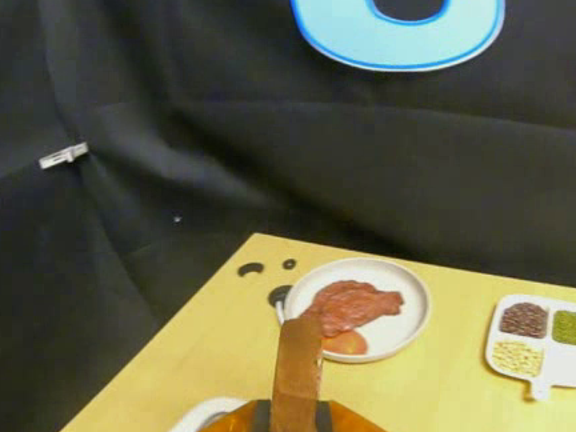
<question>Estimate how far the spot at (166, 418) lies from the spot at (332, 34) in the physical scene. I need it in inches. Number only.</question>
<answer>25.3</answer>
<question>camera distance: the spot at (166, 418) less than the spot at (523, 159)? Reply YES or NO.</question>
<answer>YES</answer>
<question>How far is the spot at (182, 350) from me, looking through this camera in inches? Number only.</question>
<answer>23.2</answer>
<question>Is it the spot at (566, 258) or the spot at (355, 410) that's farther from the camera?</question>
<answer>spot at (566, 258)</answer>
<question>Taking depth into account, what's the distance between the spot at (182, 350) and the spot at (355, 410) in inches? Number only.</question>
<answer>10.6</answer>
